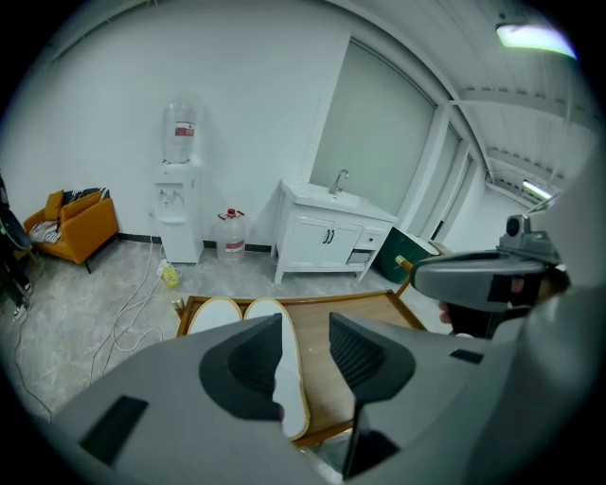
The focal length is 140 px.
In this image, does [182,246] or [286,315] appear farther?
[182,246]

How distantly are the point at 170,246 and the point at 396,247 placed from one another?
2282mm

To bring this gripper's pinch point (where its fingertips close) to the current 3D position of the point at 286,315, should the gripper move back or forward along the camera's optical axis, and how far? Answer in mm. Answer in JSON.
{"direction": "forward", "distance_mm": 186}

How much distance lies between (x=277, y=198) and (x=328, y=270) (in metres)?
0.810

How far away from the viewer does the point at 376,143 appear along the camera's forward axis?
126.0 centimetres

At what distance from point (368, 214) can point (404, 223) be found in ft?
4.440

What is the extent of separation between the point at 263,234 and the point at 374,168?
1441 mm

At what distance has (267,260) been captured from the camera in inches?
57.21

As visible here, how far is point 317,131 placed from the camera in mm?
1018

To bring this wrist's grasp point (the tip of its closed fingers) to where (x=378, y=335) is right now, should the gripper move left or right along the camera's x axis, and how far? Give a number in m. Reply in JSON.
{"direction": "right", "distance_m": 0.028}

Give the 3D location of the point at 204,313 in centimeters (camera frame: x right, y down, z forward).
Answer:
(-20.2, 13.9, 23.9)

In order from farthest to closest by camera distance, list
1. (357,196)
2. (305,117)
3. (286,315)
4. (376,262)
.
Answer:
(376,262) → (357,196) → (305,117) → (286,315)

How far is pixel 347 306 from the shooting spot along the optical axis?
382 mm

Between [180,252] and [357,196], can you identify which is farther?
[357,196]

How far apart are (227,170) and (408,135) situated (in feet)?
6.804

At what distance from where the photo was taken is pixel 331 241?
1.102 metres

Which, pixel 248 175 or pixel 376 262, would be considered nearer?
pixel 248 175

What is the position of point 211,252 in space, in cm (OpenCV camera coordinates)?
(-94.3, 8.1, 131.3)

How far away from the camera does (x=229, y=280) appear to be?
110.5 centimetres

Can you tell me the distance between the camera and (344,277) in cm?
153.3

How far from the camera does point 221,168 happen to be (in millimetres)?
997

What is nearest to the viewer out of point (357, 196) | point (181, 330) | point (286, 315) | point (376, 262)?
point (181, 330)

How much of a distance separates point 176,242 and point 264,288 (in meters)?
0.844

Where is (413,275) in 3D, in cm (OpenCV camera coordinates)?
(9.4, 2.6, 10.4)

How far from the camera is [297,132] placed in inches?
39.10

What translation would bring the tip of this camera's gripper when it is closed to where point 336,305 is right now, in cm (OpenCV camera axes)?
(8.3, 11.7, 26.6)

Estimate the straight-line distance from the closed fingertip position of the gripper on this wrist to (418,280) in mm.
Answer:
92
